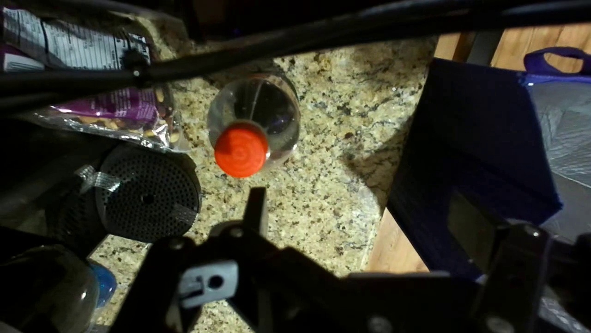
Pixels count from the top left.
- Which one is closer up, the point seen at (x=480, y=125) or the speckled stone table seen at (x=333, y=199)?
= point seen at (x=480, y=125)
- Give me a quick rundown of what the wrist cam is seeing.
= Looking down at a speckled stone counter with a clear, red-capped bottle standing on it. There's a plastic packet of what looks like nuts at upper left, a round black perforated object below it, and a dark blue open container on the right. Black gripper parts and cables cut across the frame.
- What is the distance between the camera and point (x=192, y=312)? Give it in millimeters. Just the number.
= 108
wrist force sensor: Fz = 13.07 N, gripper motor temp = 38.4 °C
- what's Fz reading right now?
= Fz is reading 13.07 N.
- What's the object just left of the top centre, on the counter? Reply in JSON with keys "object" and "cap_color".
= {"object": "clear bottle", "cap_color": "red"}
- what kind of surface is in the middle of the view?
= Speckled beige stone countertop
